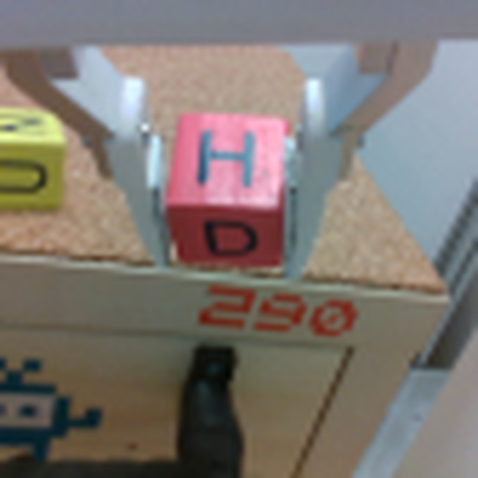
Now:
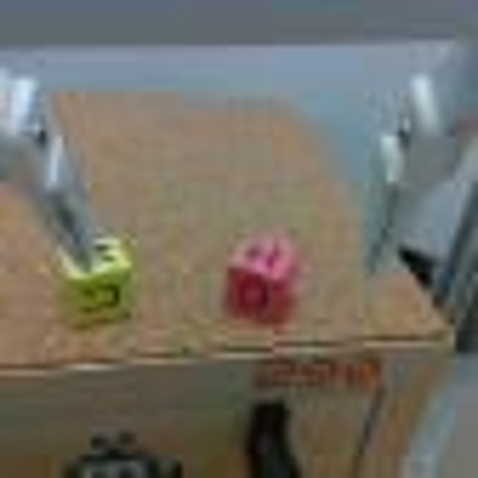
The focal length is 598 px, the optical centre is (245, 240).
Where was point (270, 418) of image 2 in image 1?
[214, 362]
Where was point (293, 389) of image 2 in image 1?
[247, 331]
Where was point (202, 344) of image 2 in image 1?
[141, 255]
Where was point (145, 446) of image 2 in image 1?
[54, 379]
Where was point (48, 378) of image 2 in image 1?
out of view
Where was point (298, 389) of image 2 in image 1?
[253, 332]
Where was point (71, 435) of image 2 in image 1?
out of view
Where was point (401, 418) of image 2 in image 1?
[370, 390]
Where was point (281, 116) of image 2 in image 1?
[278, 64]
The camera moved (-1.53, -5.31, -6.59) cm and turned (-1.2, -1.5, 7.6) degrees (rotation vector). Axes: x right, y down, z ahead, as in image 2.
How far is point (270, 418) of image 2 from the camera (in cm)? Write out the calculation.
Match in image 1: (214, 362)
Lens distortion: small
Corrected for the turn = (214, 362) rotated by (1.2, 1.5, -7.6) degrees = (245, 351)
Shift in y = 351 - 418 = -67 px
Pixels from centre = 351 - 240 = 111 px
Depth = (focal length × move down - pixels from centre × move ahead) / shift = (598 × (-5.31) - 111 × (-6.59)) / (-67) = (-3175.38 - (-731.49)) / (-67) = -2443.89 / (-67) = 36.5 cm
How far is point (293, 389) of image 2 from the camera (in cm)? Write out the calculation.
Match in image 1: (247, 331)
Lens distortion: small
Corrected for the turn = (247, 331) rotated by (1.2, 1.5, -7.6) degrees = (274, 316)
Shift in y = 316 - 389 = -73 px
Pixels from centre = 316 - 240 = 76 px
Depth = (focal length × move down - pixels from centre × move ahead) / shift = (598 × (-5.31) - 76 × (-6.59)) / (-73) = (-3175.38 - (-500.84)) / (-73) = -2674.54 / (-73) = 36.6 cm
